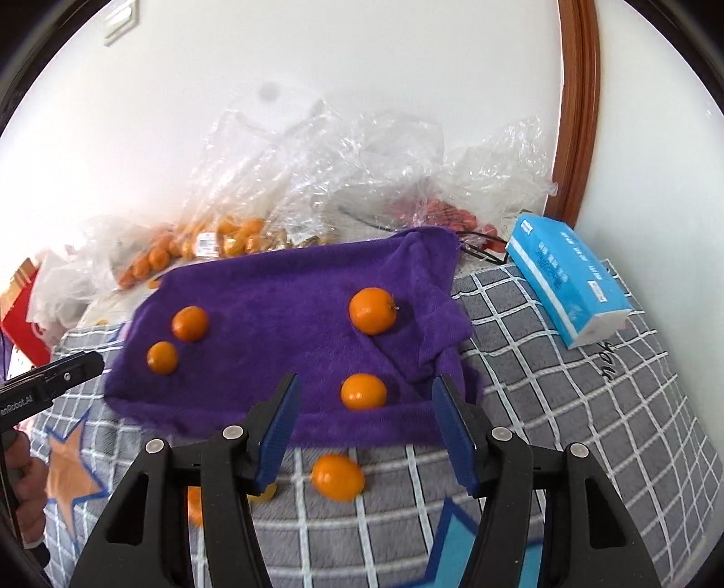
How far does the blue tissue pack @ [570, 281] lie from the point of view of this shot, in metres? Tell me briefly.
Answer: Estimated at 0.210 m.
How far is the spot at [208, 282] beyond the loose orange @ [338, 477] as seen from the camera, in metres? Tell me briefly.
Answer: 0.159 m behind.
What's the straight distance from the blue tissue pack @ [570, 281] over to the loose orange @ [338, 477], in metres? Answer in a sentence.
Answer: My estimate is 0.254 m.
How far off is the spot at [331, 310] from whoever took this picture, in metres? Answer in a sentence.
Answer: It's about 0.282 m away.
What distance separates the checked blanket @ [566, 385] from the camera, in metres? Tell me briefly.
Answer: Depth: 0.192 m.
Estimate how far from the lens the spot at [274, 498] is. (in metres) Tell me briefly.
Answer: Approximately 0.160 m.
